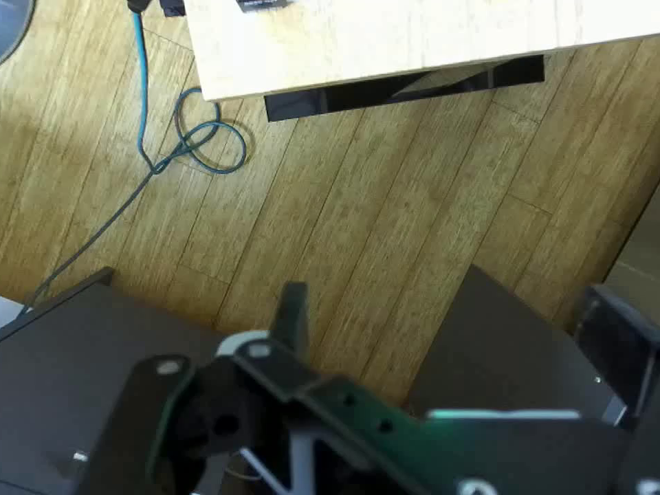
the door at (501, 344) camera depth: 92.7 cm
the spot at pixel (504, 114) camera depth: 121.2 cm
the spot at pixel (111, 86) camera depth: 119.0 cm
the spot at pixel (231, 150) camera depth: 121.9 cm
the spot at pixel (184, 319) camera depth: 122.9 cm
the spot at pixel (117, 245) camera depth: 126.2 cm
